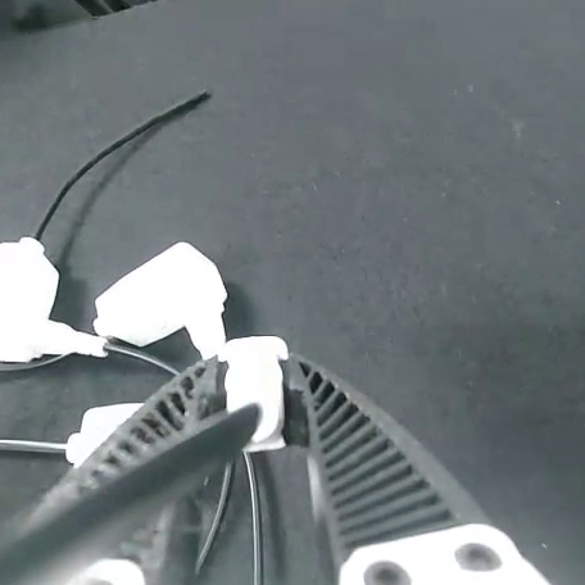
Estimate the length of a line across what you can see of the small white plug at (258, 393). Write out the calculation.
Actual size ≈ 1.2 cm
Edge pixels: (225, 398), (283, 390)
Apparent size = √((283 - 225)² + (398 - 390)²) = 59 px
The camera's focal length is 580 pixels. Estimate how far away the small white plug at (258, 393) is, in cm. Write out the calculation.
Depth = focal length · actual size / apparent size = 580 · 1.2 / 59 = 11.8 cm
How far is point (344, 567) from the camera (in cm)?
7.6
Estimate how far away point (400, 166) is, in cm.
27.4
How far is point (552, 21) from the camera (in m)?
0.298
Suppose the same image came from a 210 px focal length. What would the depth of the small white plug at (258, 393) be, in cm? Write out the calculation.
Depth = focal length · actual size / apparent size = 210 · 1.2 / 59 = 4.3 cm
